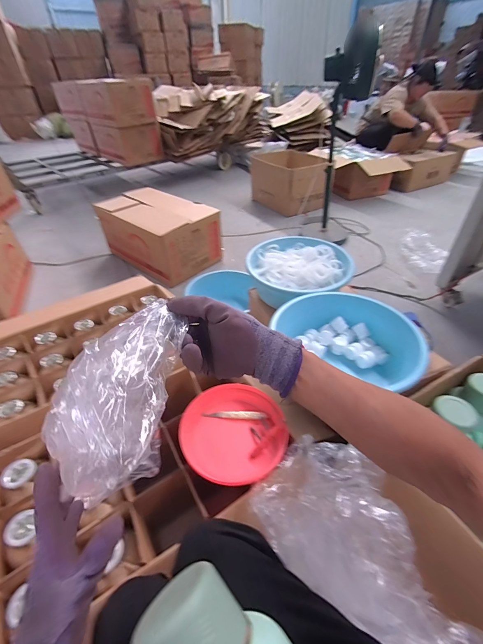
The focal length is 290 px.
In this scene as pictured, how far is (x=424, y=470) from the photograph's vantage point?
27.0 centimetres

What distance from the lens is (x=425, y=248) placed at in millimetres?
1818

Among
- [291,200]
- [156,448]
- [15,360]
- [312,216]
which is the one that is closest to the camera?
[156,448]

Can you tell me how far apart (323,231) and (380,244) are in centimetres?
37.4

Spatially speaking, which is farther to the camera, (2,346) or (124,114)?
(124,114)

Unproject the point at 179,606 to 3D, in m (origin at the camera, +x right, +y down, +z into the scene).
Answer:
(-0.053, 0.244, 0.249)

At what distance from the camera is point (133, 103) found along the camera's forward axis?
7.470 ft

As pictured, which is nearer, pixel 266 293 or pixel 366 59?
pixel 266 293

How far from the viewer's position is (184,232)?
1.466 metres

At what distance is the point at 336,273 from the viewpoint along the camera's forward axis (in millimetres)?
988

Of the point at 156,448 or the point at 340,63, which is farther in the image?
the point at 340,63

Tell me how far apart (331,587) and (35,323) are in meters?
1.119

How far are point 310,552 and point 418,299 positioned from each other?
1.302m

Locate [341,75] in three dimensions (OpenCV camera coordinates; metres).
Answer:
(0.476, -1.171, 1.381)

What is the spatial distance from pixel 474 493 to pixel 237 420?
50.5 cm

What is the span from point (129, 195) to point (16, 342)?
3.709 ft

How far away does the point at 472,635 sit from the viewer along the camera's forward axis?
397 millimetres

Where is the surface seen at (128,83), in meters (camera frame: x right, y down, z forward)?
(-0.846, -1.789, 2.176)

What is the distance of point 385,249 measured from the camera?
1.841m

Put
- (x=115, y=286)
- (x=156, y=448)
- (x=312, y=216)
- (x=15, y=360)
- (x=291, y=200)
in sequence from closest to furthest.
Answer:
(x=156, y=448), (x=15, y=360), (x=115, y=286), (x=312, y=216), (x=291, y=200)

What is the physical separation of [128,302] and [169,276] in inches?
18.12

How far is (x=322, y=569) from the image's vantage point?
19.56 inches

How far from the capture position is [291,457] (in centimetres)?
59.8
